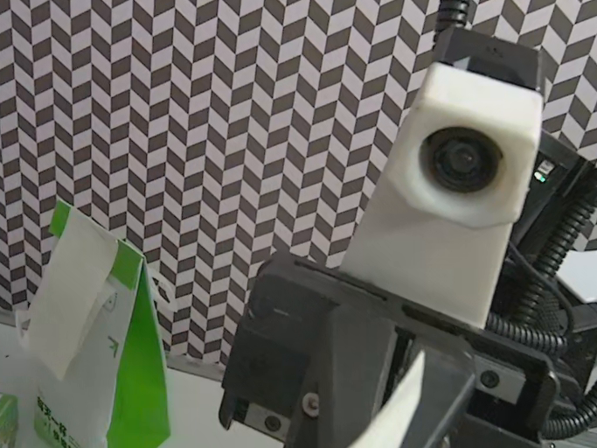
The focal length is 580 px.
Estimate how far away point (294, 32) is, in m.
0.64
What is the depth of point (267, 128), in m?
0.68
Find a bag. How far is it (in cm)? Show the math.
Location: (95, 343)
Edges: (30, 353), (159, 337)
Size in pixels = √((159 − 30)² + (353 − 337)²) = 130 px
Real size ≈ 12.0 cm
Distance = focal length × real size ÷ size in pixels = 580 × 12.0 ÷ 130 = 53.5 cm
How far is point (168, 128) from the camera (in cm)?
69.9
